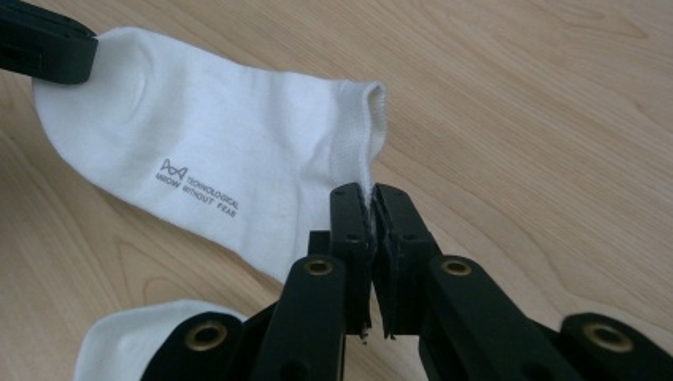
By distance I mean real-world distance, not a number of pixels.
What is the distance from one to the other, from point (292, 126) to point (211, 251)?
0.253 ft

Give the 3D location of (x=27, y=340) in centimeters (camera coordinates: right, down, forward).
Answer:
(-14.1, 6.9, 15.7)

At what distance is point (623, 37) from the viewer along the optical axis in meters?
0.199

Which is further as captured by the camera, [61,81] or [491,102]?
[491,102]

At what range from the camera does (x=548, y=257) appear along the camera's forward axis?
0.150m

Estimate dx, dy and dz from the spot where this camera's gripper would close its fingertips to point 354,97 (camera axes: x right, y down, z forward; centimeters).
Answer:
(-0.3, -3.8, 0.3)

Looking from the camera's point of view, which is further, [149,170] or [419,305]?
[149,170]

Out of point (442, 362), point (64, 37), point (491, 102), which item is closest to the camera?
point (442, 362)

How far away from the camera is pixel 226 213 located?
0.146 metres

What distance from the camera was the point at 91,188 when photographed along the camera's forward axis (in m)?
0.191

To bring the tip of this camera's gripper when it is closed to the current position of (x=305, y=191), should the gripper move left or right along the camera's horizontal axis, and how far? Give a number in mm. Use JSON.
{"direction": "left", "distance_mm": 20}

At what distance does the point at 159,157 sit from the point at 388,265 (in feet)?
0.399

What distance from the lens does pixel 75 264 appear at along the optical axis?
0.562 ft

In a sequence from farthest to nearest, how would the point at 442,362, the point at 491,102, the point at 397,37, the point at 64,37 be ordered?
the point at 397,37, the point at 491,102, the point at 64,37, the point at 442,362

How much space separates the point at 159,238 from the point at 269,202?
7.5cm

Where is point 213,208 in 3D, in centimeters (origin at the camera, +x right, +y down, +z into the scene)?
(-5.2, 0.8, 14.7)

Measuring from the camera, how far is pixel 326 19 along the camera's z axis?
9.12 inches

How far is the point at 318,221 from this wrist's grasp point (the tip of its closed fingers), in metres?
0.016

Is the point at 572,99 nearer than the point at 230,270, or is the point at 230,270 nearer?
the point at 230,270

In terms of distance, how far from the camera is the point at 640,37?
7.78 inches

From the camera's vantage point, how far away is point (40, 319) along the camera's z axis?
0.161 meters

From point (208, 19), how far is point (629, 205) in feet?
0.897

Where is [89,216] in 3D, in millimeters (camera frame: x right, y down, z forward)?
(-131, 14, 183)

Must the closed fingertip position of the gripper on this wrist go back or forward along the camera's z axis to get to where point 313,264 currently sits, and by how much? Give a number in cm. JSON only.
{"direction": "back", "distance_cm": 4.1}

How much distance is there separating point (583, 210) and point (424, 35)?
0.441 ft

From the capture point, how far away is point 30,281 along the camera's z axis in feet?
0.557

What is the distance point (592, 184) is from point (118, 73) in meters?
0.228
